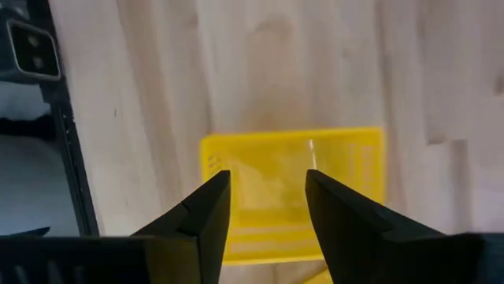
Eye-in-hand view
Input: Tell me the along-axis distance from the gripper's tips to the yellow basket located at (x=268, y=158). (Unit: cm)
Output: I'd say 14.7 centimeters.
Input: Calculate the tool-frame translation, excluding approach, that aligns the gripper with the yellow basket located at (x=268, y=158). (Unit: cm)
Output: Move the gripper 0.8 centimeters to the right and 5.3 centimeters down.
